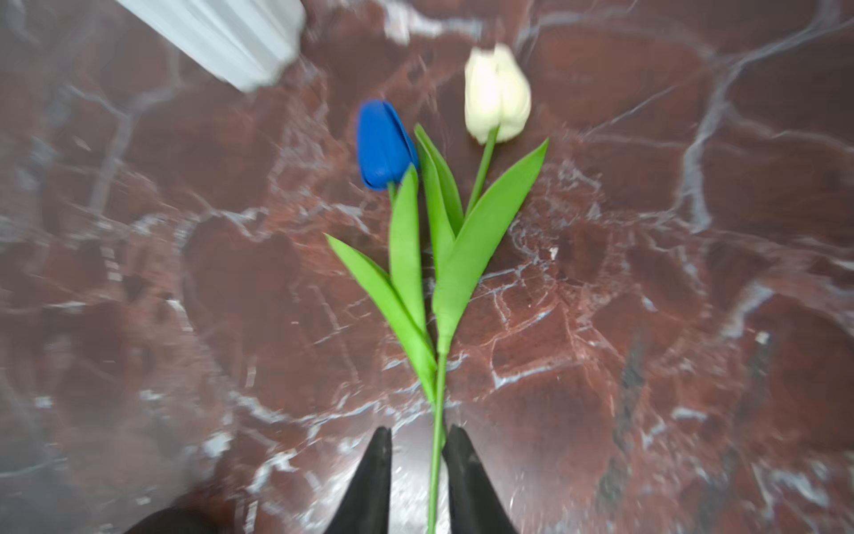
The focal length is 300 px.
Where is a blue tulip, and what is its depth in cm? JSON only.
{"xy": [387, 152], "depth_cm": 16.0}
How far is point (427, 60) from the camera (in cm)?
18.9
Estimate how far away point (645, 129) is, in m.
0.160
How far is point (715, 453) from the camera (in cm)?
14.8
